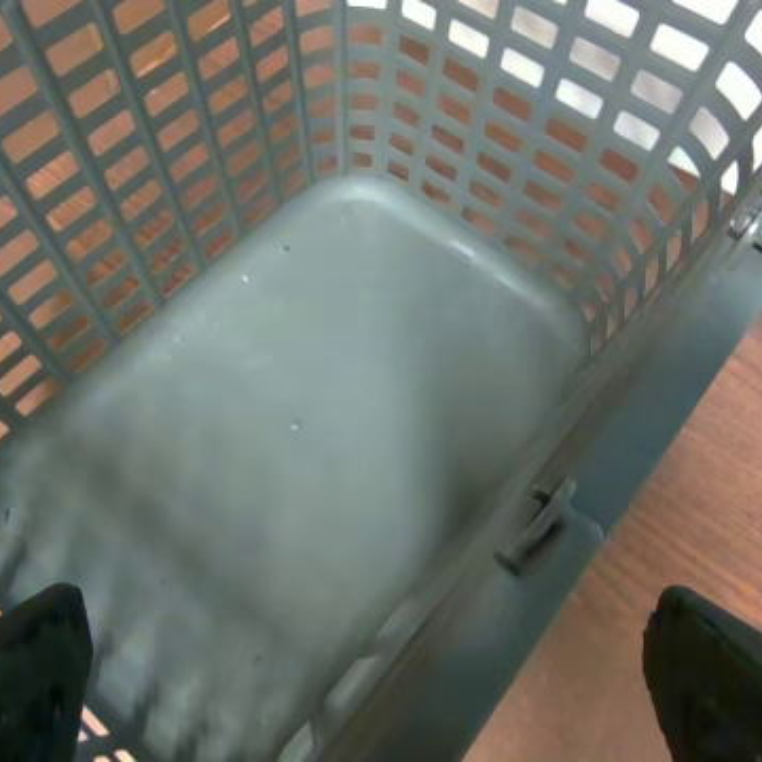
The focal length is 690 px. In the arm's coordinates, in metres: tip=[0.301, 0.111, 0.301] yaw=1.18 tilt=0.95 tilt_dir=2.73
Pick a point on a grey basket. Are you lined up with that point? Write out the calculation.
Grey basket: at (331, 225)
Going straight down, the gripper lands at: (340, 718)
Offset right in the image ≈ -0.015 m
Offset up in the image ≈ 0.317 m
Image right, in the arm's axes = (cos(yaw), sin(yaw)) = (cos(1.18), sin(1.18)) = (0.381, 0.925)
Image up, in the arm's axes = (-sin(yaw), cos(yaw)) = (-0.925, 0.381)
Move = offset right × image right + offset up × image up = -0.015 × (0.381, 0.925) + 0.317 × (-0.925, 0.381) = (-0.299, 0.107) m
New position = tip + move = (0.301, 0.111) + (-0.299, 0.107) = (0.002, 0.218) m
Length of the move = √((-0.299)² + 0.107²) = 0.318 m
Lined up (within 0.02 m)? 0.318 ≥ 0.02, so no
